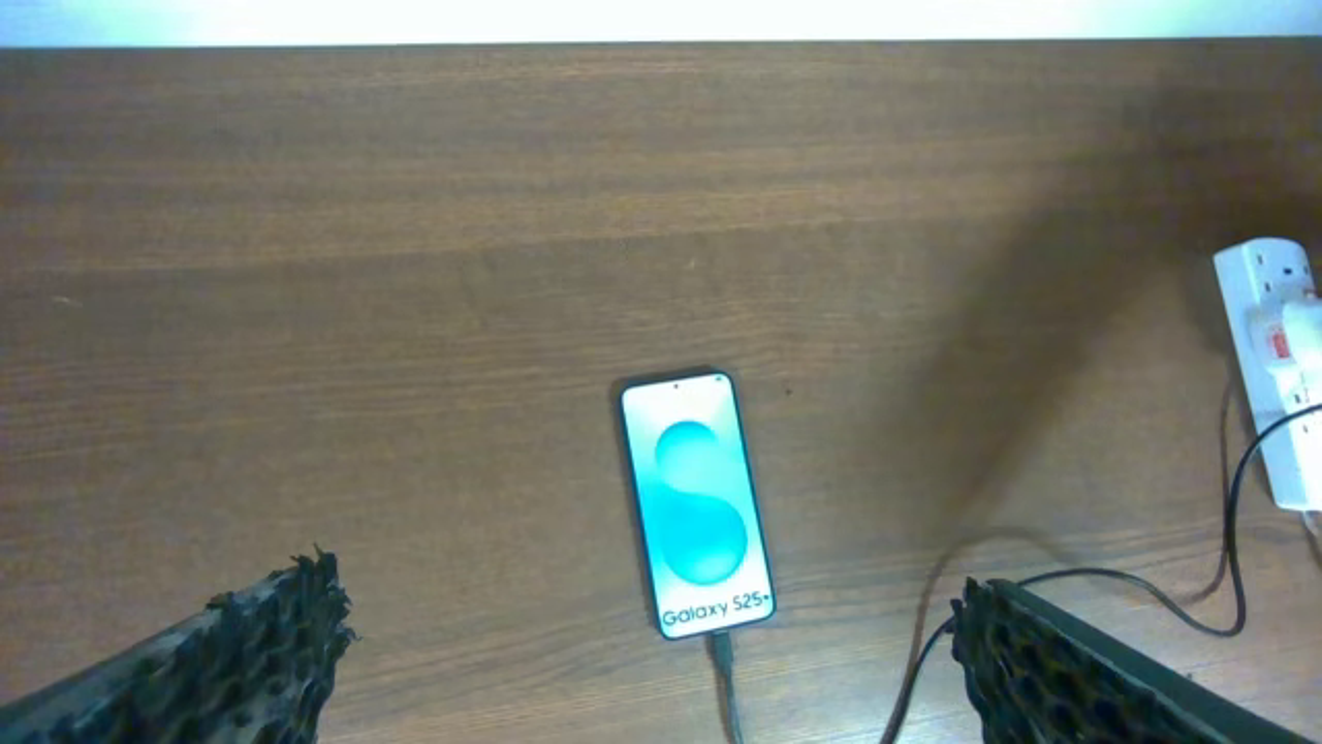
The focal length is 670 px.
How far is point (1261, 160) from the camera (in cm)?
56.5
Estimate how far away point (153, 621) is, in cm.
37.0
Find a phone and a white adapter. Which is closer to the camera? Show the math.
Phone: at (705, 546), depth ~ 41.8 cm
White adapter: at (1269, 292), depth ~ 50.9 cm
Compare the depths: 41.8 < 50.9
Closer: phone
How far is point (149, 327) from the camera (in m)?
0.40
